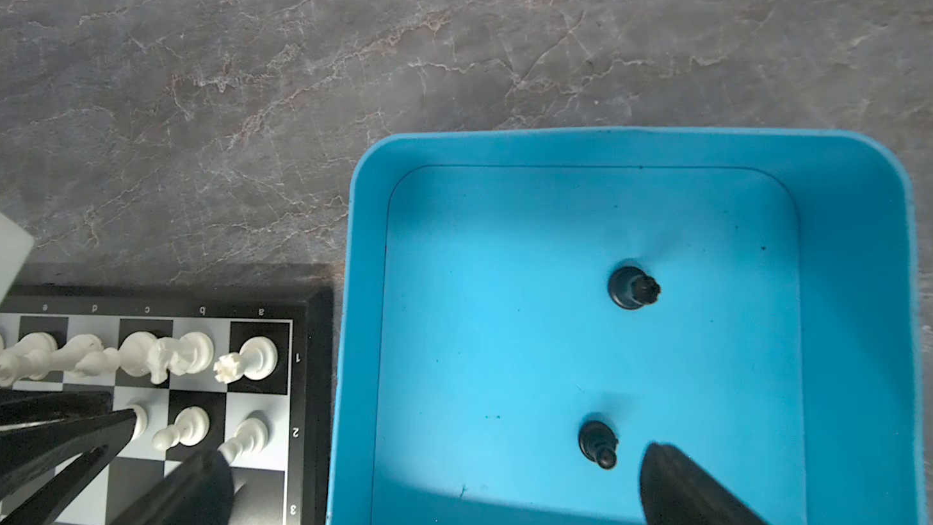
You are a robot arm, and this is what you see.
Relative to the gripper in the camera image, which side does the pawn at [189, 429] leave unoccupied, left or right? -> Right
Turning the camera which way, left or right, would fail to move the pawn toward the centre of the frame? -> Right
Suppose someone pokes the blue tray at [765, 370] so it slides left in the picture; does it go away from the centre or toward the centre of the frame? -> Toward the centre
